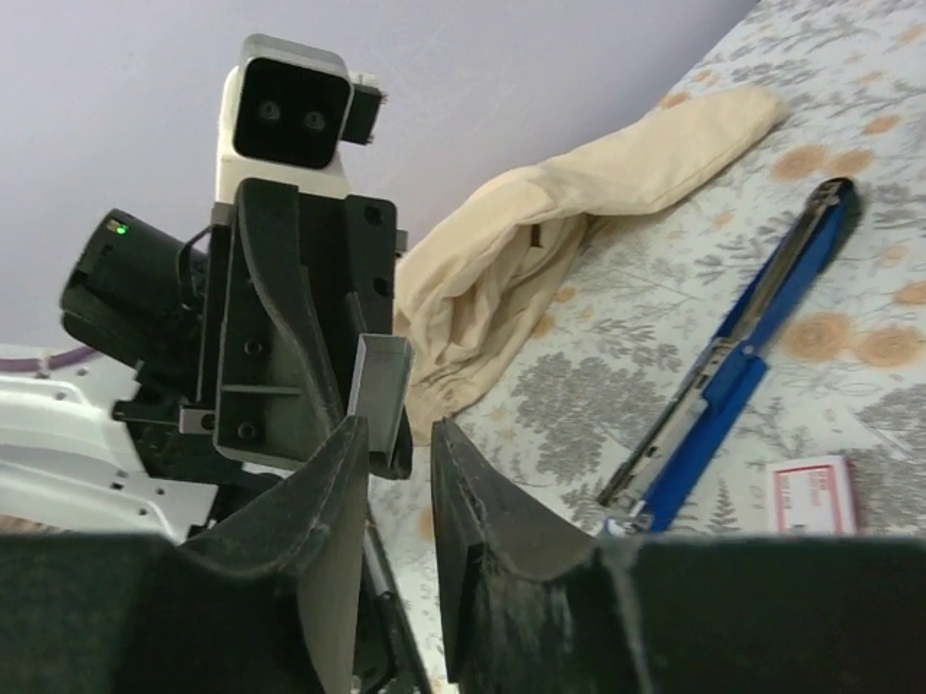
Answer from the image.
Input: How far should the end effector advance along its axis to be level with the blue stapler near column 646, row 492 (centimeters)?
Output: 9.5
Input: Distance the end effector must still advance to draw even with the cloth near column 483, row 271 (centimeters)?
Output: 33.3
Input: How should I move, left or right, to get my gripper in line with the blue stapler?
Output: right
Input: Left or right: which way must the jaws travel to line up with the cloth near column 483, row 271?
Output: right
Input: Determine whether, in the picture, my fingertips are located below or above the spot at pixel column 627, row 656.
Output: above
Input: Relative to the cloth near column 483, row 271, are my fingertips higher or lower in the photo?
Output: lower
